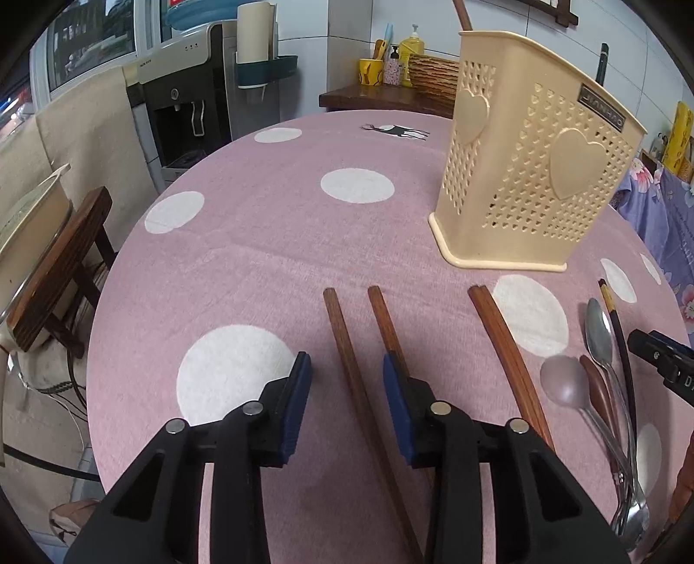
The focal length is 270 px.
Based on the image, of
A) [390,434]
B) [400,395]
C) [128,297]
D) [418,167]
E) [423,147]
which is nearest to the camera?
[400,395]

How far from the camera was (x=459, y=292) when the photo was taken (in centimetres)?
16.2

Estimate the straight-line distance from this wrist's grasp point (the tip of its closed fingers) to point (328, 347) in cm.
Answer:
1.3

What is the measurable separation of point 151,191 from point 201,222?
2.445ft

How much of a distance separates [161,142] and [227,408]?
849 mm

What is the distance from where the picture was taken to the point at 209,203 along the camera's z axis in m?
0.218

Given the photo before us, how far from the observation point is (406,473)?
9.7 centimetres

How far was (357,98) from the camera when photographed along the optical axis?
21.72 inches

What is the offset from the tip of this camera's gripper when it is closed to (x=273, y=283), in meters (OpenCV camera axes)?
(-0.046, -0.040, 0.031)

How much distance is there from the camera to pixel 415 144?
0.322 meters

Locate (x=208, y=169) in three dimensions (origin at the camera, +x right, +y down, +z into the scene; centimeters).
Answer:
(-16.8, -14.7, 26.6)

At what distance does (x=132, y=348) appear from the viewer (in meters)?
0.125

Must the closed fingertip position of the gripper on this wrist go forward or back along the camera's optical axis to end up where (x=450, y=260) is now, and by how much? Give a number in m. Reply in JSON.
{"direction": "forward", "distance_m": 0.045}

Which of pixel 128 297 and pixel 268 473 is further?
pixel 128 297

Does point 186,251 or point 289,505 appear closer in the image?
point 289,505

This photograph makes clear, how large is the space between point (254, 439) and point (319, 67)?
0.834 m

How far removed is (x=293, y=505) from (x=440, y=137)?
0.471 m

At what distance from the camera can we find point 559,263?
177 millimetres

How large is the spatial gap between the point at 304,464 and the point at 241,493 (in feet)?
0.223

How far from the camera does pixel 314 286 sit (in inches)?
6.34

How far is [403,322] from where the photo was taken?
0.482 ft

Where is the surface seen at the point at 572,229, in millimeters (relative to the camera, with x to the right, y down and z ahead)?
(172, -47, 145)

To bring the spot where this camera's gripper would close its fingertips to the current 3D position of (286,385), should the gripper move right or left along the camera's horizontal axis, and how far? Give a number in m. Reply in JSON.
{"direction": "left", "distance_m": 0.021}

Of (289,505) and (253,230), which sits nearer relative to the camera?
(289,505)

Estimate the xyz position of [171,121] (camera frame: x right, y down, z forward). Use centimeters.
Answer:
(-52.2, -50.2, 53.4)

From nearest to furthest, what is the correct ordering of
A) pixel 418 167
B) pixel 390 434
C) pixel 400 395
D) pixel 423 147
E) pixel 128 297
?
pixel 400 395 < pixel 390 434 < pixel 128 297 < pixel 418 167 < pixel 423 147

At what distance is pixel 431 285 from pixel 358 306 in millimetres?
51
